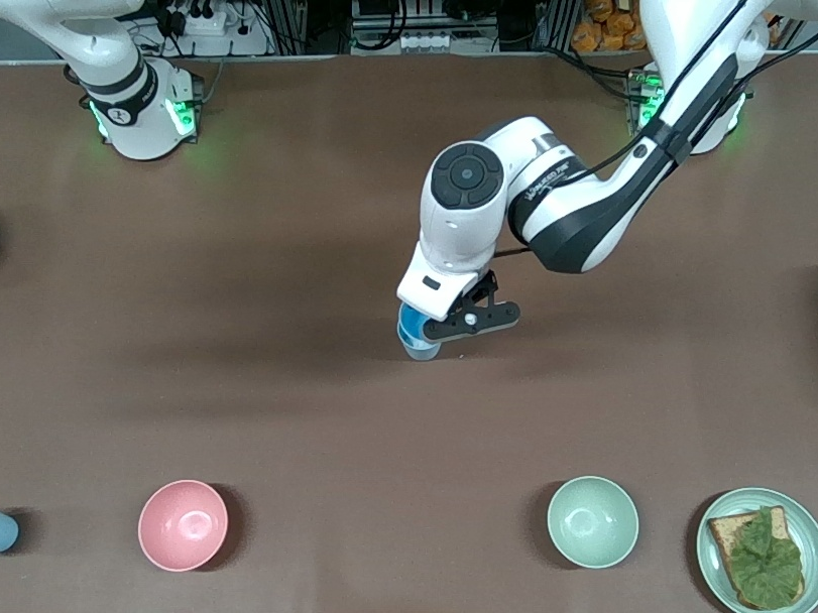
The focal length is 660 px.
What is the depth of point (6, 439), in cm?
109.6
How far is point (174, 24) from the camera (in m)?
2.26
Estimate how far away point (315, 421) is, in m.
1.10
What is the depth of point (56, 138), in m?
1.30
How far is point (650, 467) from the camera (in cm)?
105.6
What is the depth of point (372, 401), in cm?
110.3
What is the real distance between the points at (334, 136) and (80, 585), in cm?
89.1
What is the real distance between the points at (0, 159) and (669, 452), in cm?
134.2
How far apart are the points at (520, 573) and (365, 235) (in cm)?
63.8
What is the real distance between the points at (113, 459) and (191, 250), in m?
0.39
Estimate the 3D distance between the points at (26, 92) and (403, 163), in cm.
78.5
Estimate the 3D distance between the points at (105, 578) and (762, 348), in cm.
112.4
